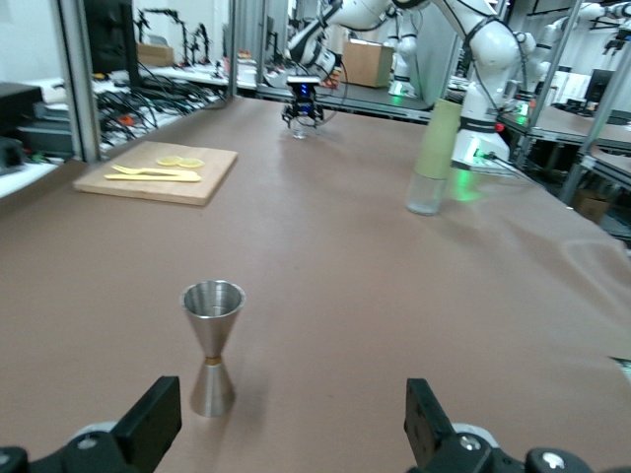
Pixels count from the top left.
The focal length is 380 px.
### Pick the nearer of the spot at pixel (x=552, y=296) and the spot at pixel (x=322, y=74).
The nearer one is the spot at pixel (x=552, y=296).

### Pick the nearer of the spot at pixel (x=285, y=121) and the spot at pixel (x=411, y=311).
The nearer one is the spot at pixel (x=411, y=311).

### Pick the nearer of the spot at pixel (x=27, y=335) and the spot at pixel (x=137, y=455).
The nearer one is the spot at pixel (x=137, y=455).

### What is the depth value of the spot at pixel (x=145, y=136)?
107.8 centimeters.

